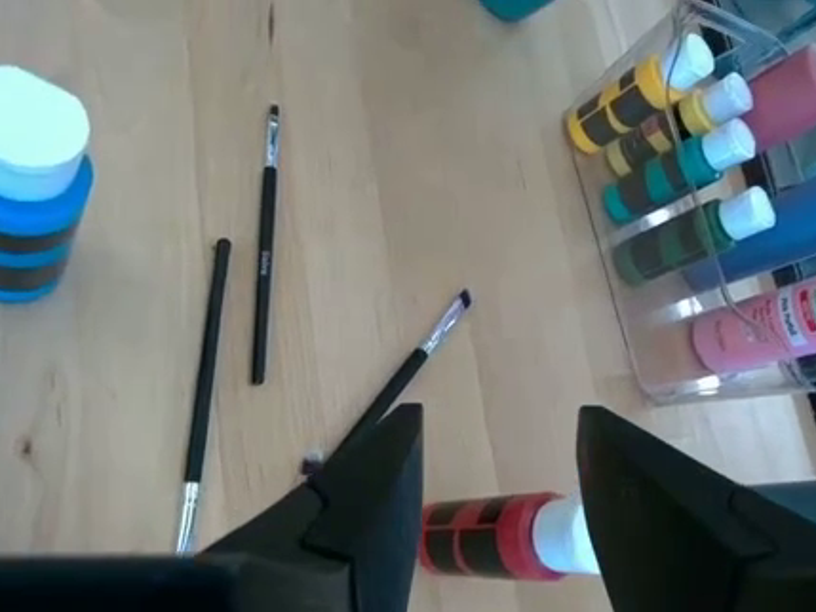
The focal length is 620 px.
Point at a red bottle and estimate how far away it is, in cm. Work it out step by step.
Pixel: (491, 535)
Edges: (510, 495), (510, 578)
Apparent size = 578 − 495 = 83 px
Real size ≈ 3.2 cm
Depth = focal length × real size / apparent size = 620 × 3.2 / 83 = 23.9 cm
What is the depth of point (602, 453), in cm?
9.2
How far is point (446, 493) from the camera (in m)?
0.306
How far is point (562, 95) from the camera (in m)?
0.460
